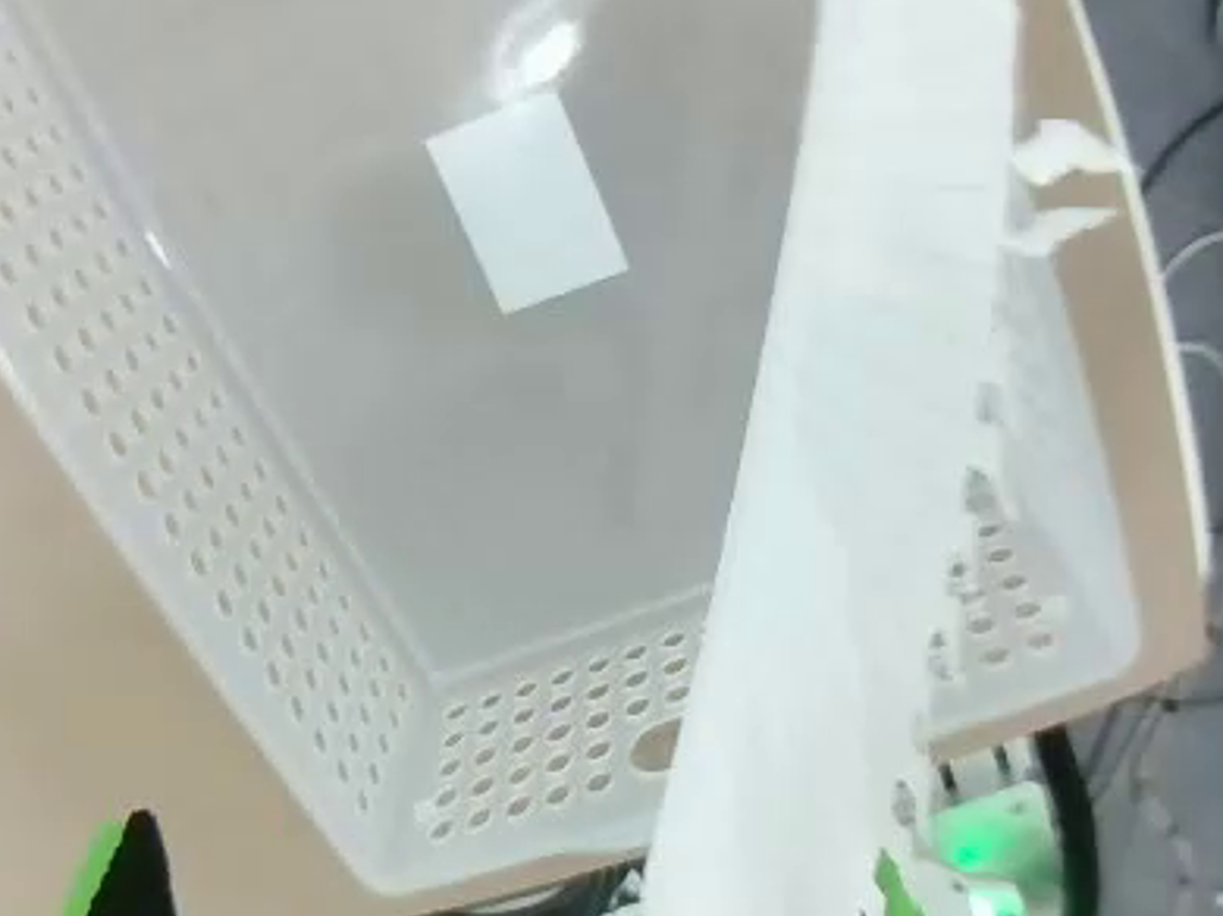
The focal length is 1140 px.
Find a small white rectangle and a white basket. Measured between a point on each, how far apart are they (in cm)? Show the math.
Small white rectangle: at (509, 164), depth ≈ 27.3 cm
White basket: at (456, 697), depth ≈ 35.2 cm
Offset across the image ≈ 14.4 cm
Depth offset = 35.2 - 27.3 = 7.9 cm
Total distance = sqrt(offset across the image^2 + depth offset^2) = sqrt(14.4^2 + 7.9^2) = 16.4 cm
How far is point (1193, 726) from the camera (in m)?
1.403
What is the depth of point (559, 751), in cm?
31.2
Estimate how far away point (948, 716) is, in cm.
25.9
